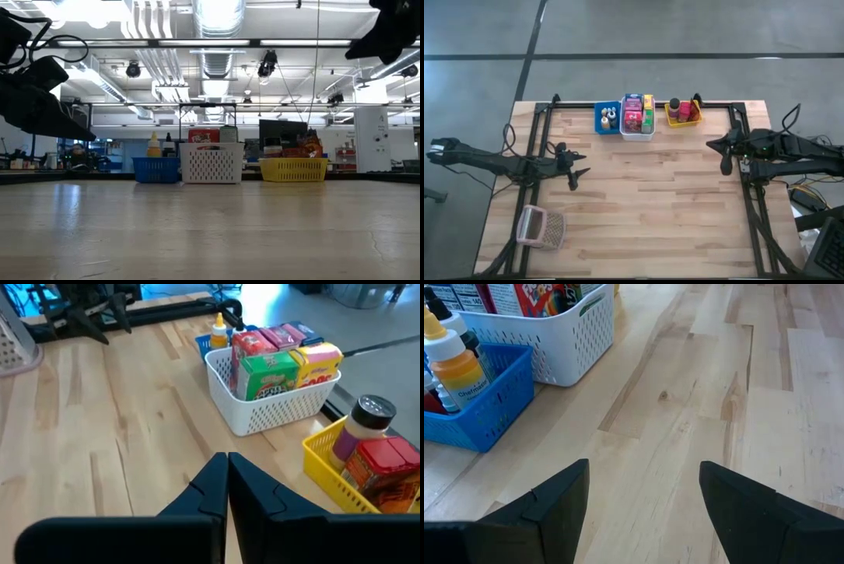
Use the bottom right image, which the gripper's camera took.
the move, not forward, that aims the claw at the upright squeeze bottle @ column 451, row 358? In meters, please.
0.146 to the left and 0.039 up
Tool tip moves 0.07 meters along its heading. Still short of the upright squeeze bottle @ column 451, row 358 afterwards?
Yes
Test item: indicate whether the blue bin @ column 488, row 417 is located left or right of the gripper.
left
How much more must the gripper move forward for its fingers to be level with the blue bin @ column 488, row 417? In meters, please. Number only.
0.111
